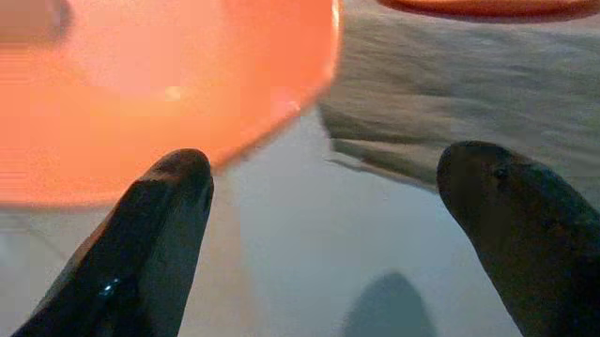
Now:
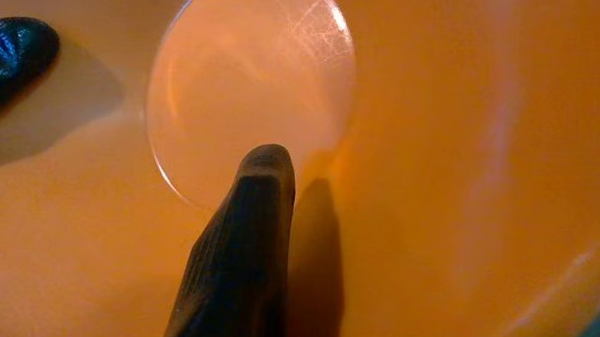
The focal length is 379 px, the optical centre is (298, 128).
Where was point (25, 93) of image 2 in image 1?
out of view
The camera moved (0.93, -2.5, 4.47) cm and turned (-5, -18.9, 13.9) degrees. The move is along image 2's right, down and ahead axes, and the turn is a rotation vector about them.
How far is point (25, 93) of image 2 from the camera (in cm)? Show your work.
Match in image 1: out of view, so can't triangulate
Estimated depth ≈ 16.1 cm
